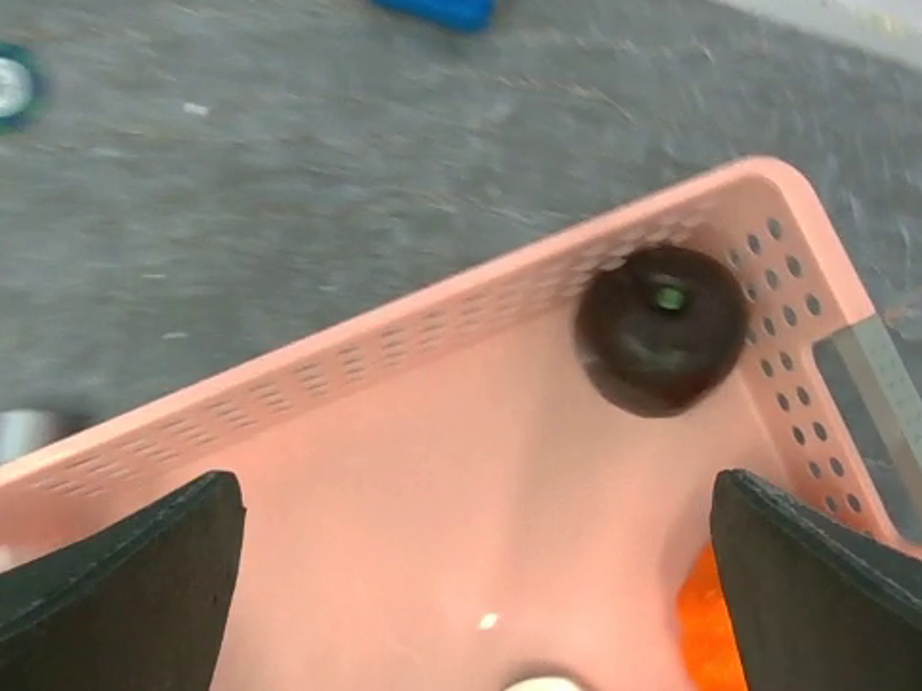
Judging by the photo, are the gripper fingertips left of the orange pumpkin at (x=711, y=642) or right of it? Left
Relative to the orange pumpkin at (x=711, y=642), tell me if the pink basket at (x=386, y=504) is right or left in the image. Left
Given the pink basket at (x=386, y=504), is the orange pumpkin at (x=711, y=642) down or up from it in the picture? Down
Along the gripper's pointing axis, does a displacement of 0.2 m leave the fingertips short of the plane level with the pink basket at (x=386, y=504)? (yes/no) No
